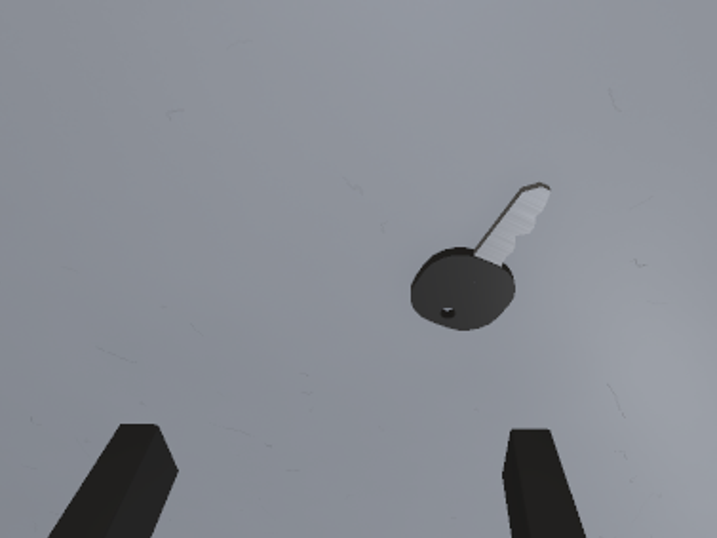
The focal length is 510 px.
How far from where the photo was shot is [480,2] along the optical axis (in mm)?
86

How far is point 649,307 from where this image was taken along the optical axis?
0.419 ft

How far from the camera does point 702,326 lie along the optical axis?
0.130 metres

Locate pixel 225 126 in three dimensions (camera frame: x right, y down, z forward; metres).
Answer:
(-0.027, -0.029, 0.107)

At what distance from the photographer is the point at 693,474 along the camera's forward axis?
7.07 inches

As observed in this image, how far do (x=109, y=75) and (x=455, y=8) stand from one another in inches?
2.62

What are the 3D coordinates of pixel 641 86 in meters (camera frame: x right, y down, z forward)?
(0.054, -0.035, 0.091)

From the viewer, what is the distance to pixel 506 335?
0.459 feet

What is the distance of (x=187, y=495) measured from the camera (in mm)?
220

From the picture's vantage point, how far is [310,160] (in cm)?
11.0

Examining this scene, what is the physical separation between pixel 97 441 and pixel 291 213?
0.133 m

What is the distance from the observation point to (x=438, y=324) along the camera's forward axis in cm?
13.5
